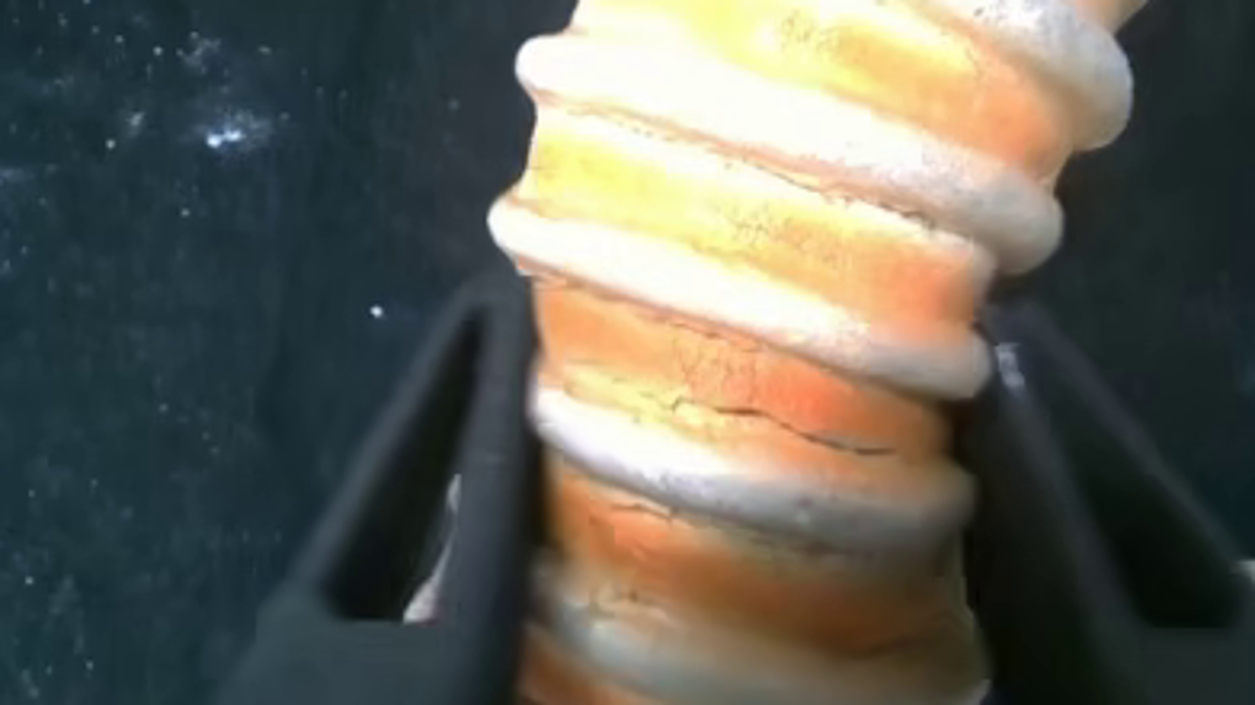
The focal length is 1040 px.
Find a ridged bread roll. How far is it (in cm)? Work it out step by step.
Position in the image: (811, 238)
Edges: (494, 237), (994, 361)
Apparent span = √((994 - 494)² + (361 - 237)²) = 515 px
True span ≈ 5.5 cm
Depth = focal length × true span / apparent span = 1040 × 5.5 / 515 = 11.1 cm
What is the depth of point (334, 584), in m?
0.09
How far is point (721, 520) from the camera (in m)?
0.10
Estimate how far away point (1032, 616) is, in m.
0.10
